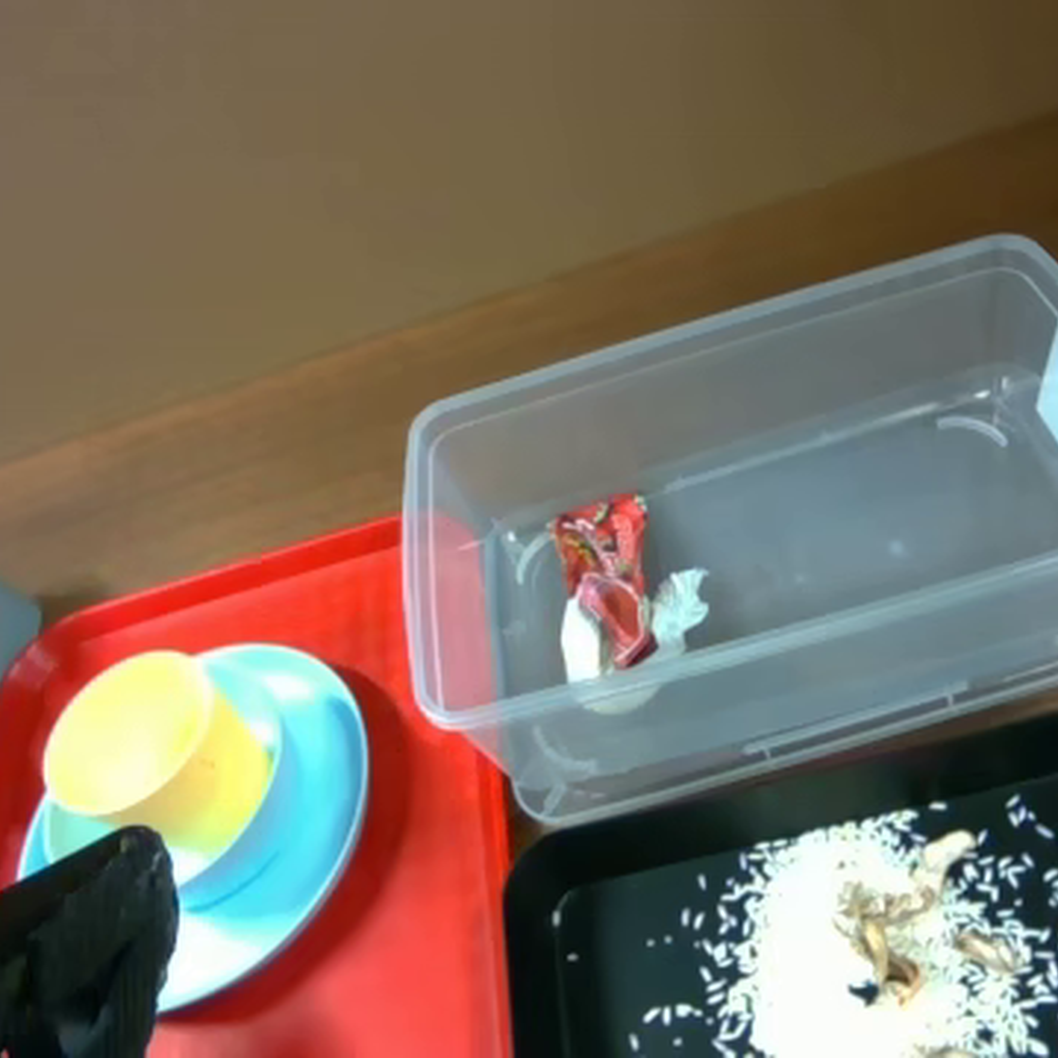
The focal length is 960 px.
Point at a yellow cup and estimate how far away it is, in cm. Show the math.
Location: (157, 762)
Edges: (64, 711), (267, 780)
Size in pixels = sqrt((267 - 64)^2 + (780 - 711)^2) = 214 px
Physical size: about 9.4 cm
Distance from the camera = focal length * physical size / size in pixels = 960 * 9.4 / 214 = 42.2 cm
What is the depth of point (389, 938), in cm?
41.9
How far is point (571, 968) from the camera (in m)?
0.391
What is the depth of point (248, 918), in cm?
42.6
